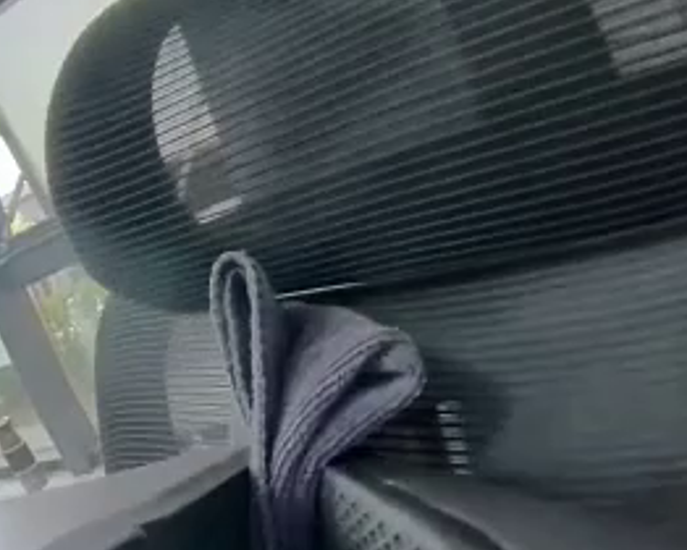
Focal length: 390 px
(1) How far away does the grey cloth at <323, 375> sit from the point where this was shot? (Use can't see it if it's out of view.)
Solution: 9.6 centimeters.
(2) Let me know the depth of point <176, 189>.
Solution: 13.5 centimeters.
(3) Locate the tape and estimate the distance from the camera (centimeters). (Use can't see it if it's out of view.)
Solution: can't see it
